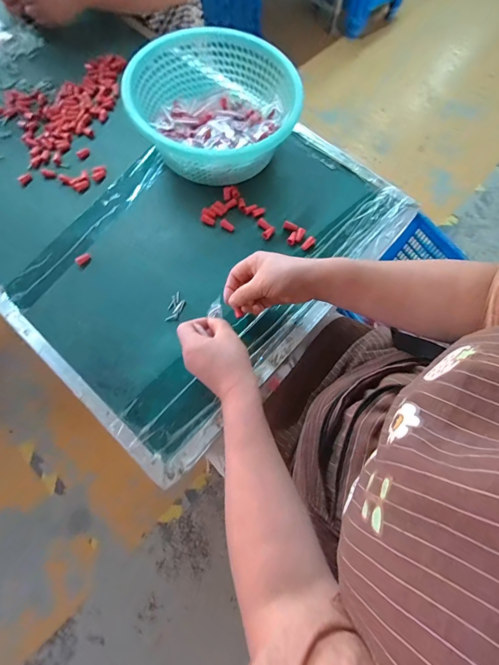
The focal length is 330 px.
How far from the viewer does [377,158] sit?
1.605 m

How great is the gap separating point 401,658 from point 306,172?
0.628 meters

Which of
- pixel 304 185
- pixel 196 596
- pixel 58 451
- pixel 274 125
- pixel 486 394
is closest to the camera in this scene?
pixel 486 394

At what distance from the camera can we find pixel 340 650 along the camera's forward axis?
19.9 cm

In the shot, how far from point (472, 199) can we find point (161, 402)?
1.748 metres

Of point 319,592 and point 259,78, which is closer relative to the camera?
point 319,592

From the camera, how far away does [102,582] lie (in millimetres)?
1031

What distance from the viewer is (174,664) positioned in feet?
3.017

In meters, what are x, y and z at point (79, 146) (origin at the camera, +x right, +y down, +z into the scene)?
(-0.321, -0.352, 0.616)

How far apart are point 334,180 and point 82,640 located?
55.32 inches

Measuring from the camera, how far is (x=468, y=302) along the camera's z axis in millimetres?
352

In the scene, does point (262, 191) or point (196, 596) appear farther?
point (196, 596)

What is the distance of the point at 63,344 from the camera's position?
49.0cm

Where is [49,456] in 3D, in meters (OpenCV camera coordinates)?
(-0.686, 0.427, 1.118)

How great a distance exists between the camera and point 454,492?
0.160m

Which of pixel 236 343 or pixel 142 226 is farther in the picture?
pixel 142 226

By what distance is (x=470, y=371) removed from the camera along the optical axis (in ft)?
0.686

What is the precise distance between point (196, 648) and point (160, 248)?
1.113m

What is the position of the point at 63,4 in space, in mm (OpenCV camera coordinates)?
(-397, -699, 693)

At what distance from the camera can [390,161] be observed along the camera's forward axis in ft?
5.205

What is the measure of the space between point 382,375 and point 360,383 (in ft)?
0.086

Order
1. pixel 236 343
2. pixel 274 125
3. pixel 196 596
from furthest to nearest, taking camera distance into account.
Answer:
pixel 196 596
pixel 274 125
pixel 236 343

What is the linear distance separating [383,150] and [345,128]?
0.230 m
